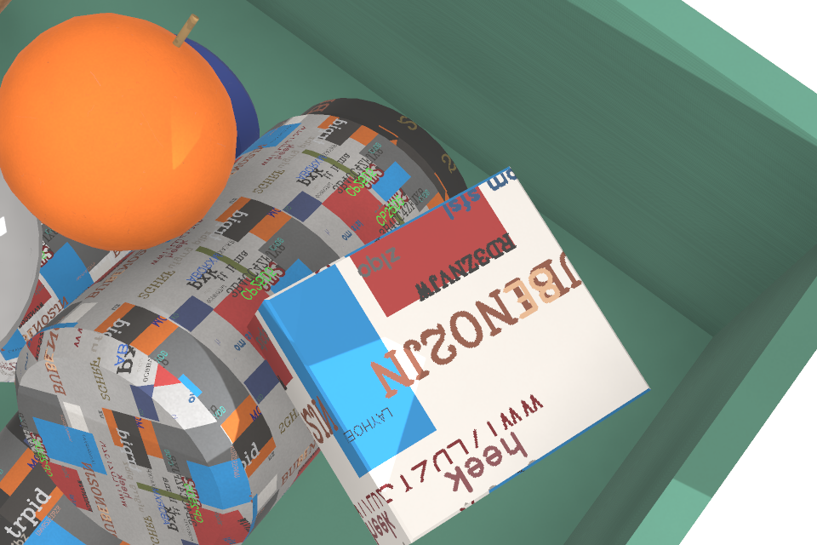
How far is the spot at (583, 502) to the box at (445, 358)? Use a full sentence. From the spot at (583, 502) to the box at (445, 358) it is 19.8 centimetres.
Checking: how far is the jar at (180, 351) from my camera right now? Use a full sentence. The z-distance from the camera to the jar at (180, 351) is 41.9 centimetres.
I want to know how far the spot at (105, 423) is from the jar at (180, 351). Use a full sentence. The direct distance between the spot at (105, 423) and the jar at (180, 351) works out to 3.4 centimetres.
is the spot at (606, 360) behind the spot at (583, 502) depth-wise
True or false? False
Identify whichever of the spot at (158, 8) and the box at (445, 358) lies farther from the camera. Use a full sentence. Between the box at (445, 358) and the spot at (158, 8), the one that lies farther from the camera is the spot at (158, 8).
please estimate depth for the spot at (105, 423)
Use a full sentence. The range from the camera to the spot at (105, 423) is 43.3 centimetres.
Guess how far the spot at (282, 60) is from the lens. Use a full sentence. The depth at the spot at (282, 60) is 63.0 centimetres.
